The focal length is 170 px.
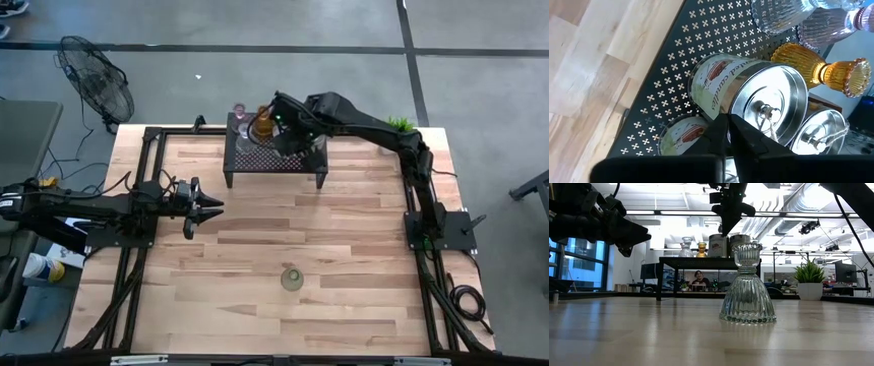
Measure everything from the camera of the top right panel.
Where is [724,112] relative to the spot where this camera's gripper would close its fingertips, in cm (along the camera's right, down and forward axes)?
(-0.3, -0.5, 0.5)

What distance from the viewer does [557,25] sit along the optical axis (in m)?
0.23

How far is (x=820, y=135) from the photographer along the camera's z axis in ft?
0.51

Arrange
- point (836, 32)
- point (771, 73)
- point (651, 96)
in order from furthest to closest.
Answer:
point (836, 32)
point (651, 96)
point (771, 73)

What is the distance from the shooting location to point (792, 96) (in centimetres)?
13.1

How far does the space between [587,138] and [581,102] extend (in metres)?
0.07

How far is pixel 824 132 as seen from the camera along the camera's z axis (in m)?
0.16

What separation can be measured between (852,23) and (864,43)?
2066 millimetres

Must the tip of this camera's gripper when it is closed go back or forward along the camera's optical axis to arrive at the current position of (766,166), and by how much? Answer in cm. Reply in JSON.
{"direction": "back", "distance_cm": 5.9}

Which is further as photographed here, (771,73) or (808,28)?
(808,28)

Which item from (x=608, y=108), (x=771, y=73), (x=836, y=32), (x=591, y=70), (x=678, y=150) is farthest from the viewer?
(x=608, y=108)

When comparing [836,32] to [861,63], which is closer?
[861,63]

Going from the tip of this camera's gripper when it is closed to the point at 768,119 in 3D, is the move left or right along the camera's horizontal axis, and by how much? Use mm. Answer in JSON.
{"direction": "right", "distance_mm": 30}

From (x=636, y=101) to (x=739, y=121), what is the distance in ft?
0.40

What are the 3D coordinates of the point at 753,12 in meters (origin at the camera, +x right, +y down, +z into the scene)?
(0.046, -0.093, 0.191)

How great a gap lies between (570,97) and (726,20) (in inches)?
10.58

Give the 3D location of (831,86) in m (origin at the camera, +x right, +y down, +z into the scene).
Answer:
(0.121, -0.006, 0.167)

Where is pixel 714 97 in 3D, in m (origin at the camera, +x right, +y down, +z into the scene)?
(0.001, 0.004, 0.130)

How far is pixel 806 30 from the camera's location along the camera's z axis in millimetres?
219

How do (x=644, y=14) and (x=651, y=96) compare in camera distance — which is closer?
(x=651, y=96)

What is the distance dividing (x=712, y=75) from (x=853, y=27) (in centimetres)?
17.6

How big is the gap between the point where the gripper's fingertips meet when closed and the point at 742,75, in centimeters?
3.2

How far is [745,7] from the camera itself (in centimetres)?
18.6

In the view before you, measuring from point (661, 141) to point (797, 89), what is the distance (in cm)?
14.7

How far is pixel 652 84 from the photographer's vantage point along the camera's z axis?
0.17 m

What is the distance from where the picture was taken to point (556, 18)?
0.747 ft

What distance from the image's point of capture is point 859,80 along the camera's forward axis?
0.506 ft
